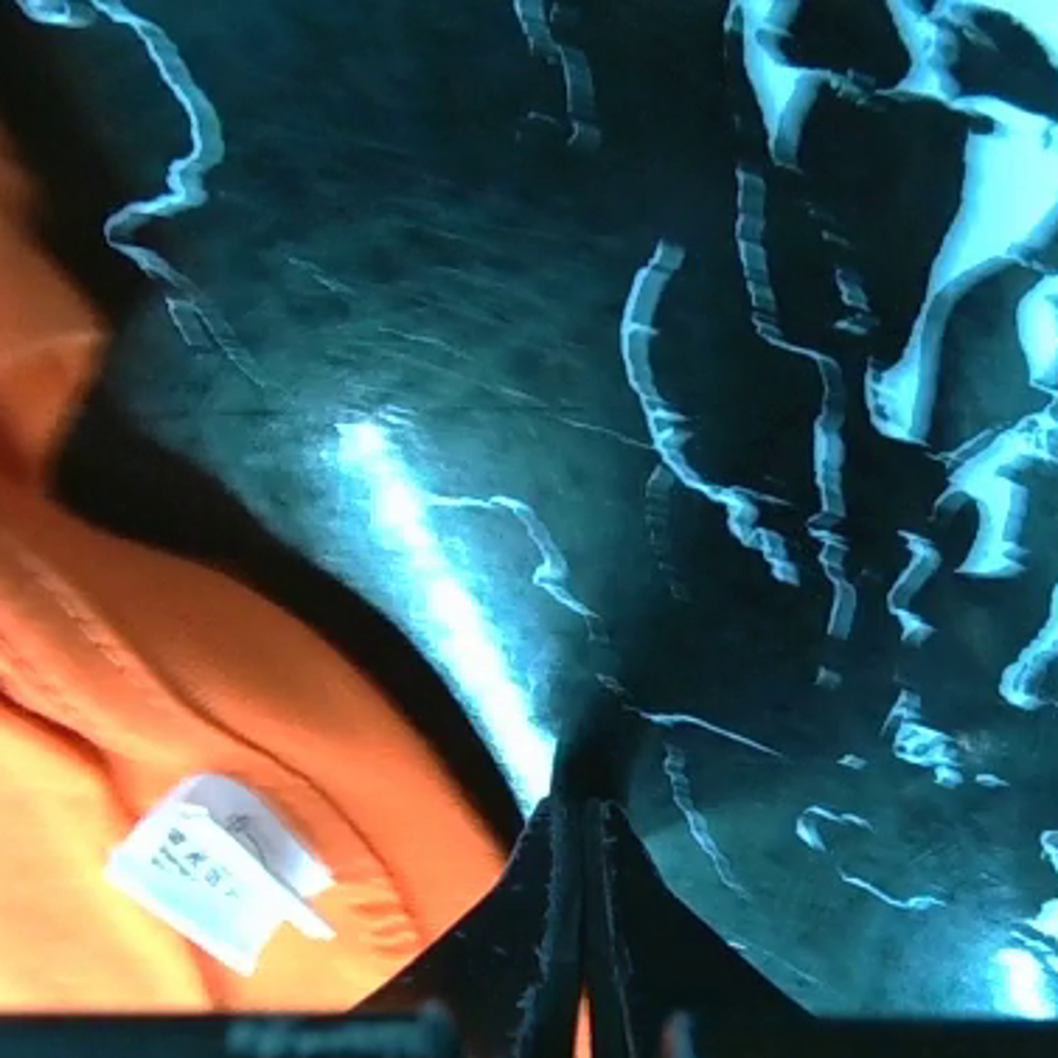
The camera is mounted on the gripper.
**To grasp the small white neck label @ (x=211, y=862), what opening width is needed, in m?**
0.019 meters

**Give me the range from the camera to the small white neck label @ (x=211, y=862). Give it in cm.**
14.1 centimeters

